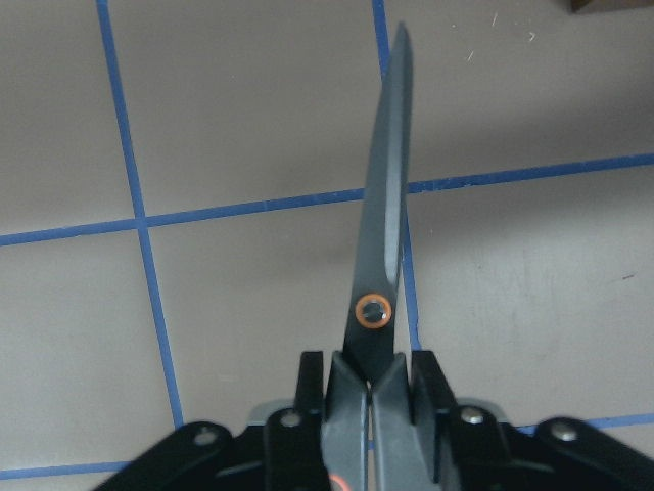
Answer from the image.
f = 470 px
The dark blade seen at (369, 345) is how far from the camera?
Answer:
13.7 centimetres
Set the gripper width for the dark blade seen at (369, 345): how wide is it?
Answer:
1.2 centimetres
